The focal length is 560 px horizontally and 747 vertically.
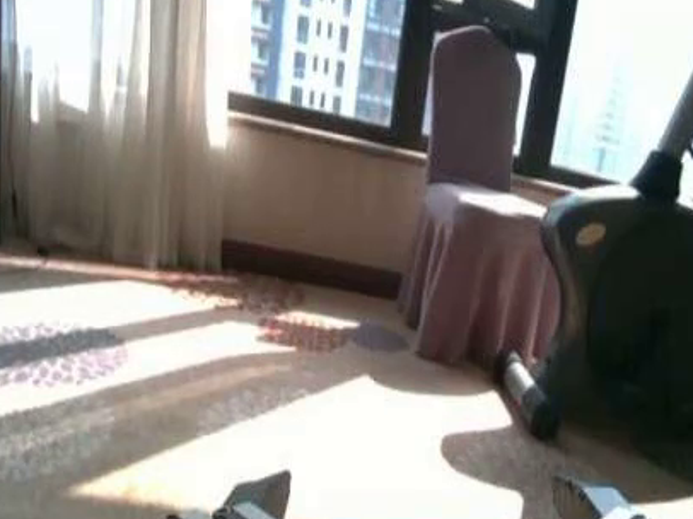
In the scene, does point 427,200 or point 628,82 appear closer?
point 427,200

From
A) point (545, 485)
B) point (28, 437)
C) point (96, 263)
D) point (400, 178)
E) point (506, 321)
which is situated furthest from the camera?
point (400, 178)

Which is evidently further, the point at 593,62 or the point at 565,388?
the point at 593,62

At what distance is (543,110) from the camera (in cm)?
262.0

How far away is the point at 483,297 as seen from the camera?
1.940 metres

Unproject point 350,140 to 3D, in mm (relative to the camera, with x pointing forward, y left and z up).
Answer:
(2469, -25, 388)

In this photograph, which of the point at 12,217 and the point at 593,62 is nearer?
the point at 12,217

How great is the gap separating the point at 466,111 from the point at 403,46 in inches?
16.74

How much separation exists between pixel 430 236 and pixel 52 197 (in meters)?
1.513

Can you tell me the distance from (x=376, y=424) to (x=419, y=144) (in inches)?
55.27

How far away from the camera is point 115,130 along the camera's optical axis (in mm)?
2308

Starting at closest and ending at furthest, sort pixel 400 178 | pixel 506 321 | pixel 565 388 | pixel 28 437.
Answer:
pixel 28 437, pixel 565 388, pixel 506 321, pixel 400 178

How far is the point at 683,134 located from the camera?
1.591 m

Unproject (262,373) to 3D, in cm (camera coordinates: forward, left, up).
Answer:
(159.6, 23.7, -24.4)

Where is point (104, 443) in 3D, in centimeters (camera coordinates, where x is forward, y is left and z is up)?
(118.5, 50.1, -28.9)

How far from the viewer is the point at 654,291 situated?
1608 millimetres

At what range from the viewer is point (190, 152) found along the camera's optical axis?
2349mm

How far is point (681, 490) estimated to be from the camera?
1368mm

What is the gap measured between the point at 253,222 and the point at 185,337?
820 millimetres

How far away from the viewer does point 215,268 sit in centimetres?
241.3

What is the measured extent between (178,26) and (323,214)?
0.796m

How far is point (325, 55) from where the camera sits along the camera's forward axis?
2.620 metres

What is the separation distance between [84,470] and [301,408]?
52.7 cm
